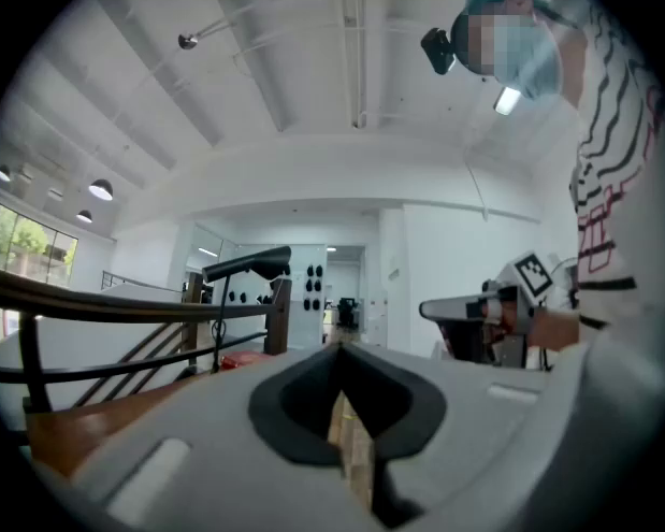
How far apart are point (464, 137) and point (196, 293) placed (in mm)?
4902

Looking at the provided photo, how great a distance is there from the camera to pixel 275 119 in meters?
1.974

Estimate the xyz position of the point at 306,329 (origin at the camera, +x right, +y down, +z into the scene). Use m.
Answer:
(-0.617, 1.524, 3.722)

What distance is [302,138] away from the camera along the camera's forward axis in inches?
86.75

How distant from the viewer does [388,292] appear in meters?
2.591

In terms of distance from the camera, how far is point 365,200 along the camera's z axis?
1881 millimetres

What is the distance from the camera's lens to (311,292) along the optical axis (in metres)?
3.851

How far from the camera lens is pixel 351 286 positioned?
4672mm

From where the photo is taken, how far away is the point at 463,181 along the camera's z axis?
1808 mm

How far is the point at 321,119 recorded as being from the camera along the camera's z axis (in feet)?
6.757

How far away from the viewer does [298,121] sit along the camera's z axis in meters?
2.112

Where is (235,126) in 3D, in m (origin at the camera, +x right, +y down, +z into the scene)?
(-1.731, -2.479, 2.072)

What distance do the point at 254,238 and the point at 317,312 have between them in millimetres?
2509

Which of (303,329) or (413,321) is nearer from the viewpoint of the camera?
(413,321)

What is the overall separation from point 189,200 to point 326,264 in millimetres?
3193

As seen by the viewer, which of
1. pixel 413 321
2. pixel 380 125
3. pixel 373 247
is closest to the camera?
pixel 413 321

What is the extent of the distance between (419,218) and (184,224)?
4180 mm

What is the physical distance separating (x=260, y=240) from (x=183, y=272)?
1.956m

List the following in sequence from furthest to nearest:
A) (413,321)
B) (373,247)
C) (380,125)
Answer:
(373,247) → (380,125) → (413,321)

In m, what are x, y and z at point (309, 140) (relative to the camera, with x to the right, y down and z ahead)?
(-0.363, -1.999, 2.169)

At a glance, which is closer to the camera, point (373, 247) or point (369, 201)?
point (369, 201)

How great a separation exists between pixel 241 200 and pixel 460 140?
3707 millimetres

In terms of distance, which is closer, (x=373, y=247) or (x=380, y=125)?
(x=380, y=125)
